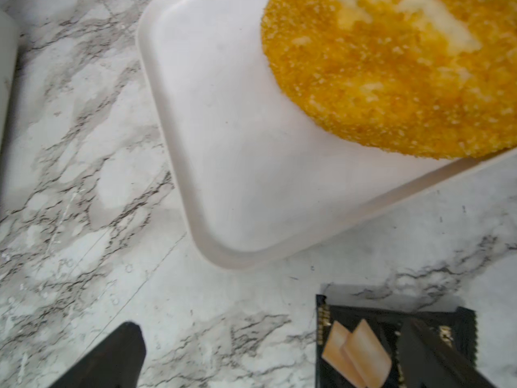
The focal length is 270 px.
<question>If an object sitting exactly at the photo's centre swapped places with the orange bread loaf at [413, 58], which way would the orange bread loaf at [413, 58] move, right or left?</question>
<answer>left</answer>
<question>Cropping in from just one edge, from which edge, bottom or top, would the lone black cookie at [362, 353] survive longer than the orange bread loaf at [413, 58]?</question>
<answer>top</answer>
